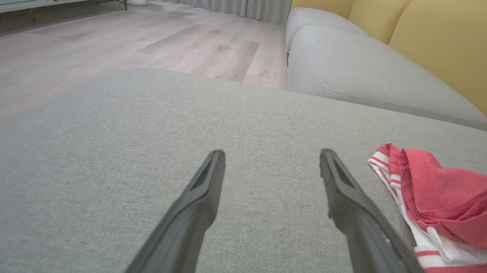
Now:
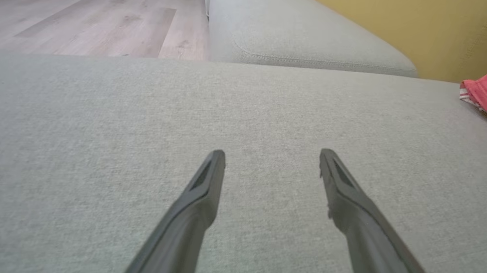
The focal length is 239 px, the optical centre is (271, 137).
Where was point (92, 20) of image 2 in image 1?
[193, 45]
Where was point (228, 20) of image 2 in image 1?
[313, 60]
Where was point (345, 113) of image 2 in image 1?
[415, 148]
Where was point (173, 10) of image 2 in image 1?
[257, 43]
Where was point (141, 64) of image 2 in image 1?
[261, 90]
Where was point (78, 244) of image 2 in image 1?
[249, 189]
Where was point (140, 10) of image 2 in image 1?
[230, 41]
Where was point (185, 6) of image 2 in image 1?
[267, 40]
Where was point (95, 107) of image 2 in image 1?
[241, 115]
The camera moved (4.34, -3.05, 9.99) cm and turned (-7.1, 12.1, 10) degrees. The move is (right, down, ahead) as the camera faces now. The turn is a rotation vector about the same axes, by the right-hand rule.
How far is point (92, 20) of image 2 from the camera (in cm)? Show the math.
Match in image 1: (193, 45)
Lens distortion: too large to triangulate
Depth by eye ~ 146.6 cm
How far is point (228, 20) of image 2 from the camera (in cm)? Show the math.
Match in image 1: (313, 60)
Lens distortion: small
With the camera's turn undone = (313, 60) rotated by (7.1, -12.1, -10) degrees = (246, 25)
Disparity in x = 246 - 228 = 18 px
Pixels from centre = 246 - 271 = -25 px
Depth = (focal length * move right - pixels from centre * move ahead) / disparity = (239 * 4.34 - (-25) * 9.99) / 18 = (1037.26 - (-249.75)) / 18 = 1287.01 / 18 = 71.5 cm
